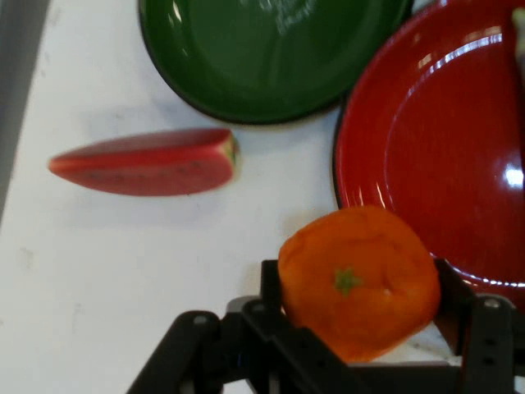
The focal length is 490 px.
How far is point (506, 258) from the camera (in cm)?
35.0
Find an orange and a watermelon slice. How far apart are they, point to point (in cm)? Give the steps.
Orange: pixel (358, 283), depth ≈ 15.1 cm
Watermelon slice: pixel (147, 162), depth ≈ 36.4 cm
Difference in the image plane ≈ 12.5 cm
Depth difference = 36.4 − 15.1 = 21.3 cm
Distance = √(difference in the image plane² + depth difference²) = √(12.5² + 21.3²) = 24.7 cm
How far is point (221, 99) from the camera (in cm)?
40.8
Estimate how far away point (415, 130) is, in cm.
36.9
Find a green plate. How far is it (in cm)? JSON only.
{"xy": [238, 66], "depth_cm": 41.5}
